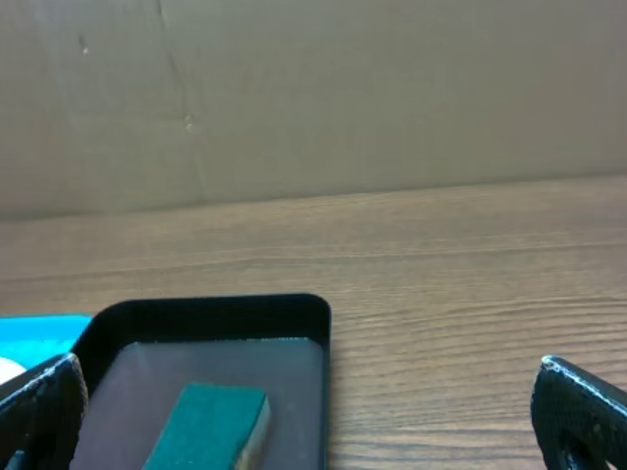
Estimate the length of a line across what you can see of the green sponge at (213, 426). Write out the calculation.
True size ≈ 6.1 cm
Edges: (165, 426), (267, 426)
Apparent size = 267 − 165 = 102 px
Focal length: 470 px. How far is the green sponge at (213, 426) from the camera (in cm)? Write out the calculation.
Distance = focal length × true size ÷ apparent size = 470 × 6.1 ÷ 102 = 28.1 cm
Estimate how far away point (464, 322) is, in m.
0.374
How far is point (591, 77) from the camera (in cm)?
55.7
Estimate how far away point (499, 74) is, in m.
0.560
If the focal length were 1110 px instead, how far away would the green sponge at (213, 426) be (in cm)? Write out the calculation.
Distance = focal length × true size ÷ apparent size = 1110 × 6.1 ÷ 102 = 66.4 cm
